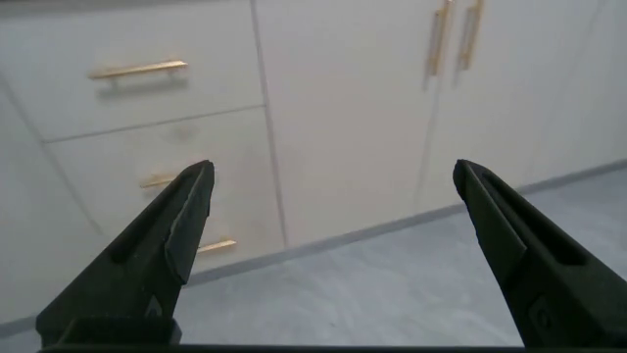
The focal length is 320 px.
Euclidean the spot at pixel (x=371, y=125)–the spot at pixel (x=425, y=64) (inches):
7.2
the spot at pixel (x=424, y=273) depth (inches):
39.1
range to the spot at pixel (x=425, y=64) (inches):
28.9
the spot at pixel (x=161, y=88) distance from lens (inches):
23.3
